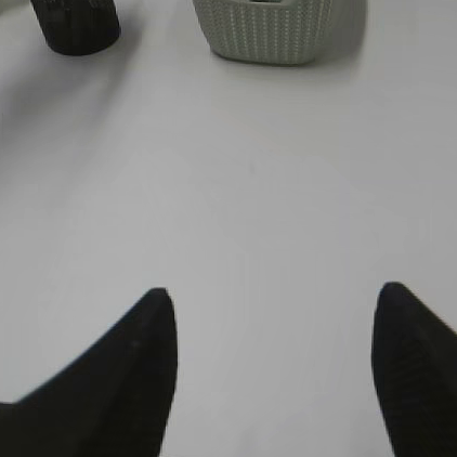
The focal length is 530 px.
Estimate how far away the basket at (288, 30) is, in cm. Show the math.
Actual span: about 13.0 cm
Opposite edges: (198, 20), (335, 20)
Span in pixels = 335 - 198 = 137 px
Distance = focal length * actual span / span in pixels = 530 * 13.0 / 137 = 50.3 cm
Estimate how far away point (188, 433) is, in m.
0.311
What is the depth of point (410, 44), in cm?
55.3
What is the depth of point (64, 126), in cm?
47.6
